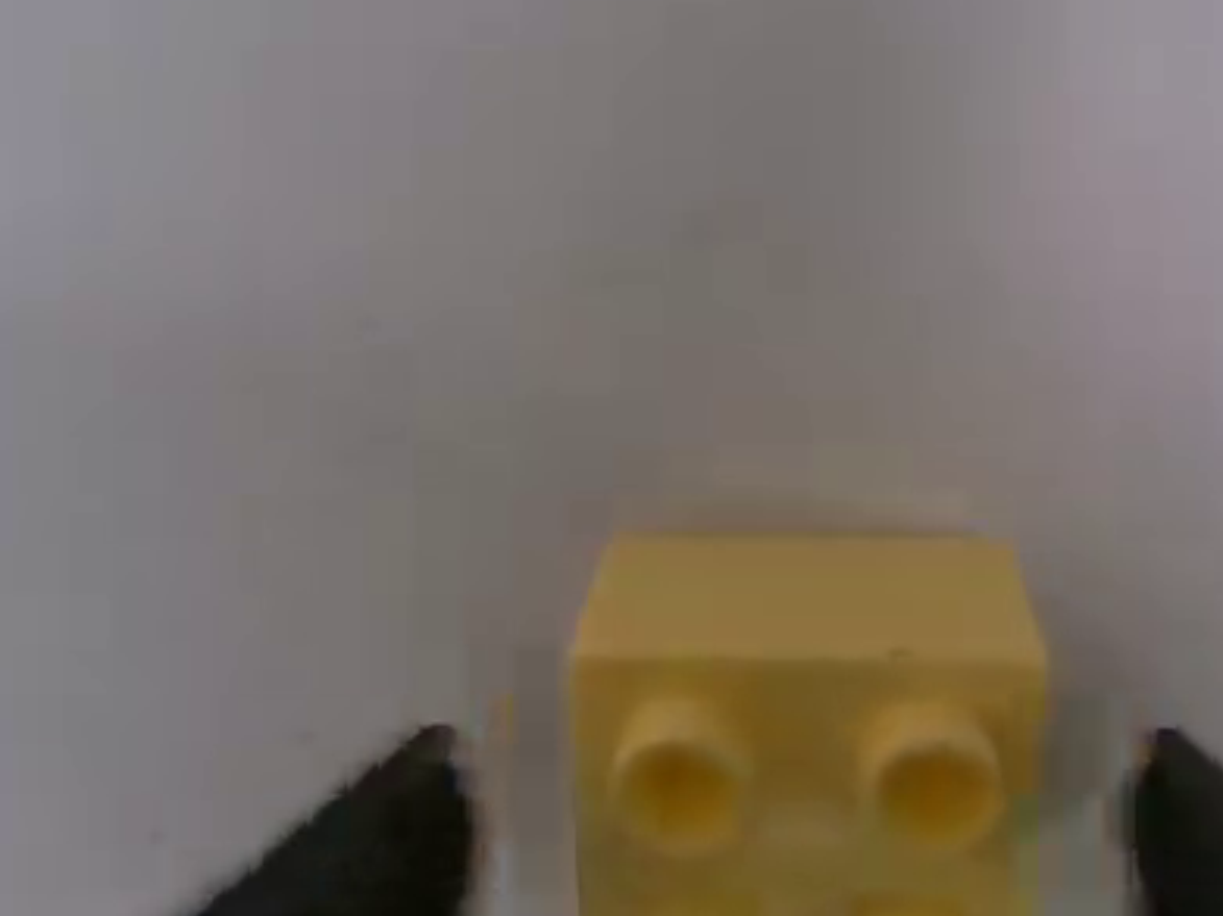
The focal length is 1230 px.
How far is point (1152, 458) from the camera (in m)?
0.10
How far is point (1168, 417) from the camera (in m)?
0.10
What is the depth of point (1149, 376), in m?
0.10
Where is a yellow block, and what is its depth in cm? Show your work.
Pixel: (808, 717)
Opposite edges: (577, 811), (1030, 811)
Apparent size = 1030 - 577 = 453 px
Real size ≈ 3.0 cm
Distance = focal length · real size / apparent size = 1230 · 3.0 / 453 = 8.1 cm
